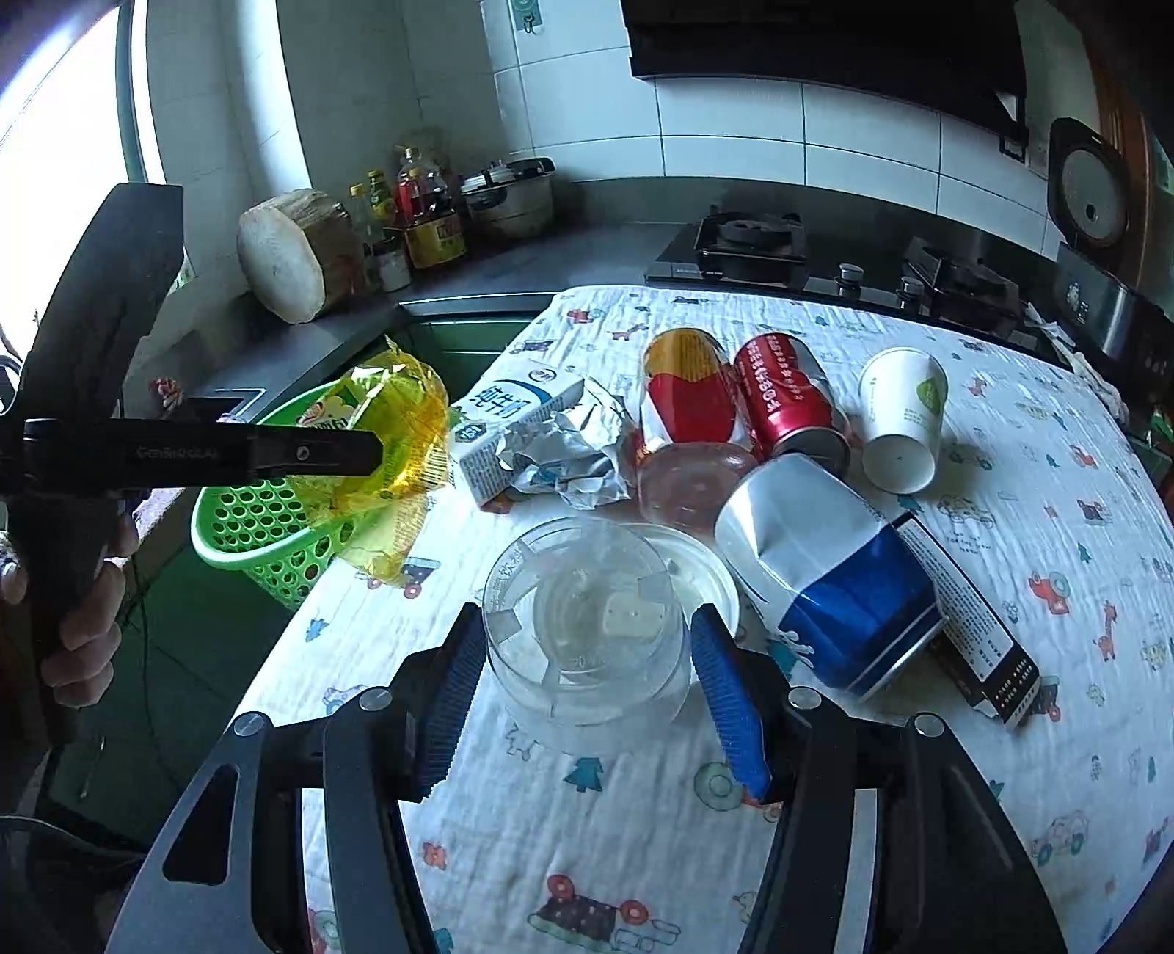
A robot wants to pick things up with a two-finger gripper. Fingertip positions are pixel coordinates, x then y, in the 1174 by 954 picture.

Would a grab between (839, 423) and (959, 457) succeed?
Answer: Yes

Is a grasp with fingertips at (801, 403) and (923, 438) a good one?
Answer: No

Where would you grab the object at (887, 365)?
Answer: [[843, 398], [960, 432]]

